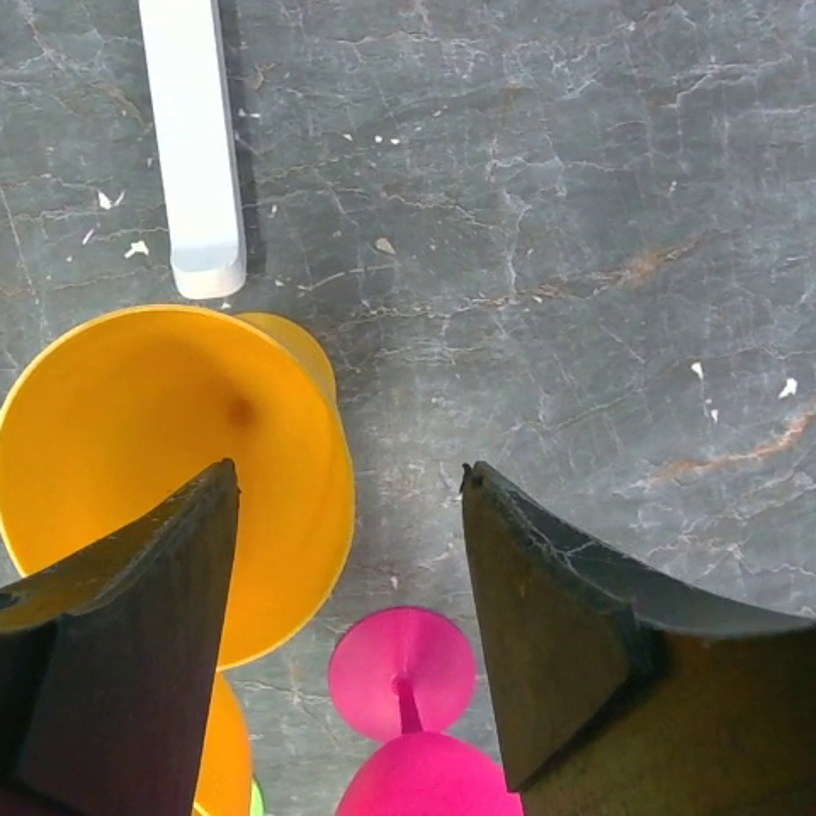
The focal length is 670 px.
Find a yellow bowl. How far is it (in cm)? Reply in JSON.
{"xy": [147, 395], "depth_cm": 19.8}
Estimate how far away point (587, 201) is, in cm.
30.2
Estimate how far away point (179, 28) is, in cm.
26.5
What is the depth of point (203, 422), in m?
0.236
